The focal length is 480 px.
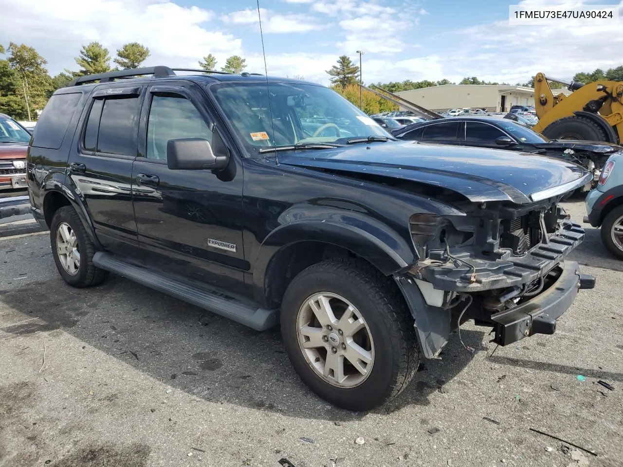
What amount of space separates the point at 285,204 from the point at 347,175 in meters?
0.42

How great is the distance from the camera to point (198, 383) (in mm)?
3195

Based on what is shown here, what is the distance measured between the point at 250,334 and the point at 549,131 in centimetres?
1017

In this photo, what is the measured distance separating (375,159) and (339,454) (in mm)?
1705

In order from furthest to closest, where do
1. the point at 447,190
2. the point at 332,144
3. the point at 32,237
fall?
the point at 32,237
the point at 332,144
the point at 447,190

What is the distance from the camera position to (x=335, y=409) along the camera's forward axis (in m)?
2.89

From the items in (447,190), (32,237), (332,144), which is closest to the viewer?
(447,190)

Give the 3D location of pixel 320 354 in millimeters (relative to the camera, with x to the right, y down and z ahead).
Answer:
(56, 753, 2980)

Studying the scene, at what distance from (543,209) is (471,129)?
670 centimetres

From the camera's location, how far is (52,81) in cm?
6081

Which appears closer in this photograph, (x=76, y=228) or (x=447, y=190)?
(x=447, y=190)

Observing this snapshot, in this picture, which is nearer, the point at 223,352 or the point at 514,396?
the point at 514,396

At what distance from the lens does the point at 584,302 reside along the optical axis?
441 centimetres

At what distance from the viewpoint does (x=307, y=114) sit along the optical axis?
3752mm

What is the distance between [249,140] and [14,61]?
60.0 m

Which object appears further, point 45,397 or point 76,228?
point 76,228

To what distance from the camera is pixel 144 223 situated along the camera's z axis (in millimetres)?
3852

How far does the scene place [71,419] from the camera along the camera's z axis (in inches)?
112

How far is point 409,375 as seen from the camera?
2648mm

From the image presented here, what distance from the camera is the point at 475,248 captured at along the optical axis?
99.3 inches

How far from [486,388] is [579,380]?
631 millimetres

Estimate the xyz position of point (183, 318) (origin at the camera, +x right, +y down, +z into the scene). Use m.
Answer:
(-1.14, 0.76, 4.26)

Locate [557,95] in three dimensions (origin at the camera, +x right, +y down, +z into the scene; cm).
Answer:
(696, -392, 1355)
